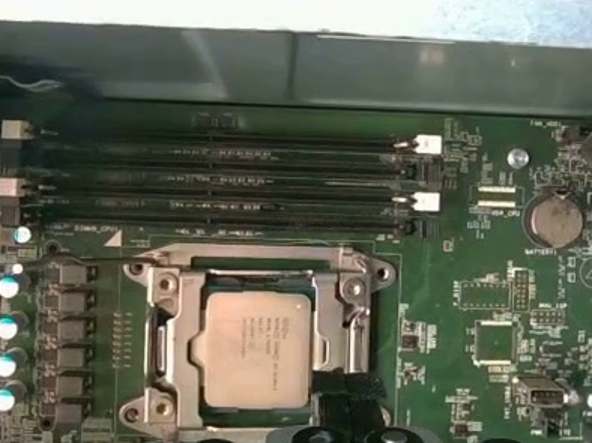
In this image, is the cpu narrower than 8 centimeters? Yes
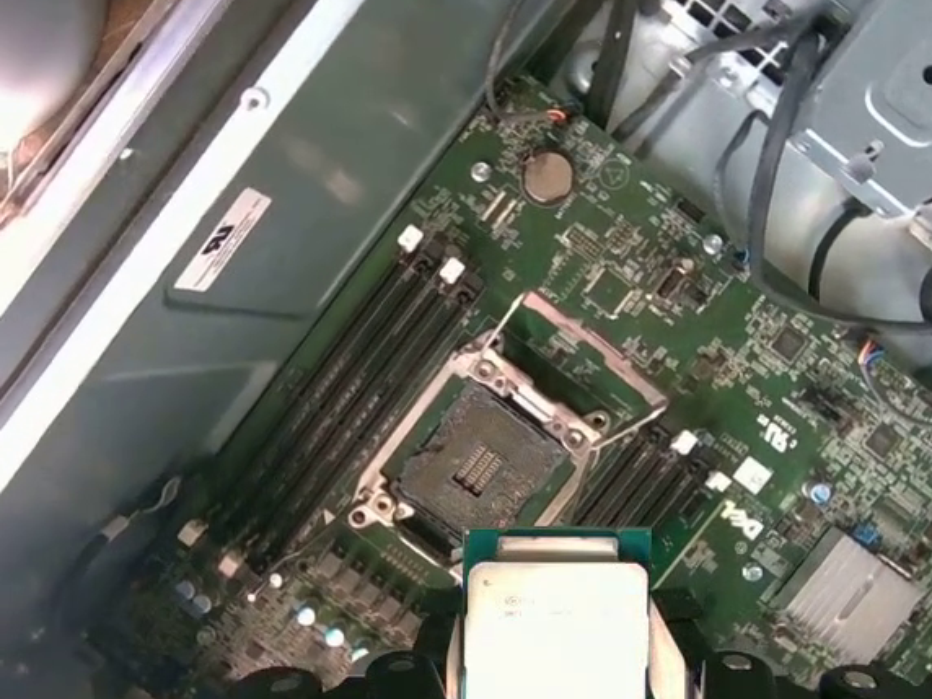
In this image, is the ribbed silver heat sink narrower than 9 centimeters? Yes
